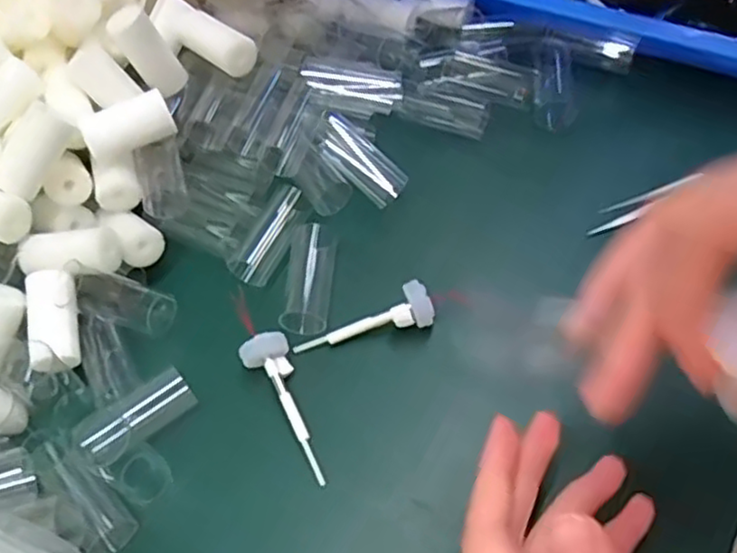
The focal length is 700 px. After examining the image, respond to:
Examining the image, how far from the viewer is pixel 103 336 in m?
0.306

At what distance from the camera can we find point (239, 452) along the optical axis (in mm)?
289

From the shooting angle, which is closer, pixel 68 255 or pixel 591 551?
pixel 591 551

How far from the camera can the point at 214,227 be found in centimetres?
34.1

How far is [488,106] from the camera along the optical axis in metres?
0.376

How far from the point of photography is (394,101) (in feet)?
1.257

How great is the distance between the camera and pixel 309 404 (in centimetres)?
29.6

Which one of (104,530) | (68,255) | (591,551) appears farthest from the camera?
(68,255)

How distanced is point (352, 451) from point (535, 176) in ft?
0.556

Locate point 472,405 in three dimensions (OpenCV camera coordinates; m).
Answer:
(0.044, 0.054, 0.294)

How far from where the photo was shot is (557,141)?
0.367 m

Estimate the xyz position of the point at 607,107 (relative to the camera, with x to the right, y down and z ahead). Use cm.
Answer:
(12.7, -9.0, 37.8)

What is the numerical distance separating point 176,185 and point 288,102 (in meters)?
0.077

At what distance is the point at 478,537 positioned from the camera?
0.702 ft

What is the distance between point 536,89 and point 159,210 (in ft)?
0.673

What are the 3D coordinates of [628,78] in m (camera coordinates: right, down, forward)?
(0.143, -0.108, 0.390)

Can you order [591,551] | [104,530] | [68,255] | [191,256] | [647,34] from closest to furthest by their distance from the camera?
[591,551]
[104,530]
[68,255]
[191,256]
[647,34]

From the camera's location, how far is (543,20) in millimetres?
395

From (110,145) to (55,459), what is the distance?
0.140 m

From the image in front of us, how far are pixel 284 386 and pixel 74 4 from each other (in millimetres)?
200

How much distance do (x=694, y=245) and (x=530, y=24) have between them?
26.7cm

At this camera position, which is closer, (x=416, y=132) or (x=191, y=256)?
(x=191, y=256)

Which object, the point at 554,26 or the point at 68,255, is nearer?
the point at 68,255
